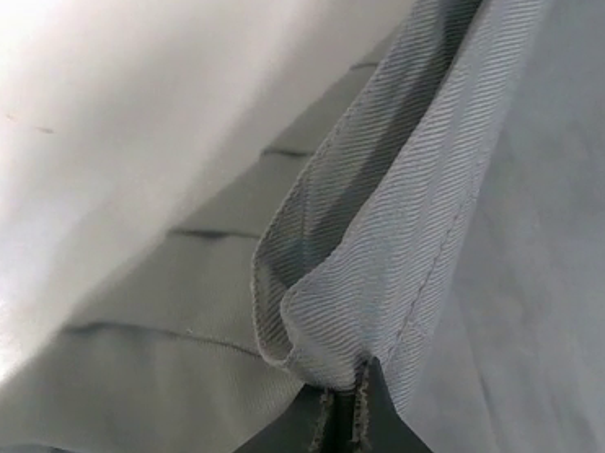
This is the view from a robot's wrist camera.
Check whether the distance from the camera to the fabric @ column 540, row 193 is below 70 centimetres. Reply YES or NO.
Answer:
YES
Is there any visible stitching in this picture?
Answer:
Yes, a line of stitches.
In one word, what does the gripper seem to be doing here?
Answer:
Grasping
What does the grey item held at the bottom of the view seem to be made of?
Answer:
Woven cloth
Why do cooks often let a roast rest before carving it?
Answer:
So it keeps its juices
